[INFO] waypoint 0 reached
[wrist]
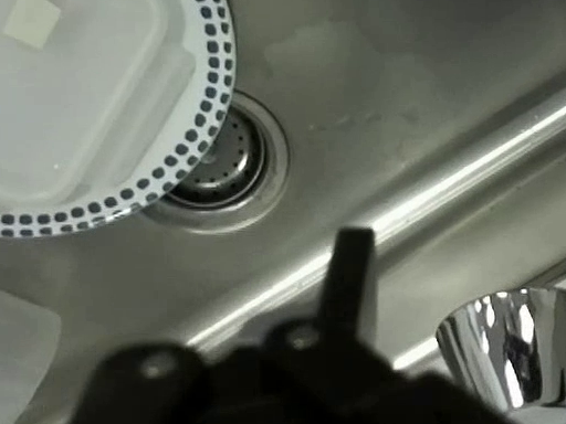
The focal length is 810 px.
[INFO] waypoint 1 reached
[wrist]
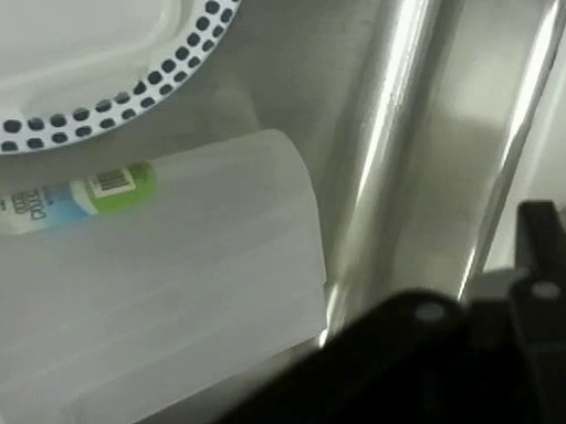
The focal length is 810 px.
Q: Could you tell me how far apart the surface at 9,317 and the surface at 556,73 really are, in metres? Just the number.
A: 0.323
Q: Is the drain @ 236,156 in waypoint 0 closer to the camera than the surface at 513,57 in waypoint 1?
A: No
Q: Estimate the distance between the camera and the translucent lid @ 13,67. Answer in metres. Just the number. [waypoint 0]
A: 0.517
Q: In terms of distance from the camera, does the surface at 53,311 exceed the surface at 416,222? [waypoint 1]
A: No
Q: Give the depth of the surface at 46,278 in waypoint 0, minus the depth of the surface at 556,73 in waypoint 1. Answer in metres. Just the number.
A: 0.170
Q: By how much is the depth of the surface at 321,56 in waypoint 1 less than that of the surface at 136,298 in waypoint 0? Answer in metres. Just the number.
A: 0.092
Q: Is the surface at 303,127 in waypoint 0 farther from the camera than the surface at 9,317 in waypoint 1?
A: Yes
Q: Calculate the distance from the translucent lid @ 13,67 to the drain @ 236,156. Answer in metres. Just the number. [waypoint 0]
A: 0.146
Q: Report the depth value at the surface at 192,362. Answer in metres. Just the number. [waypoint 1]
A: 0.518
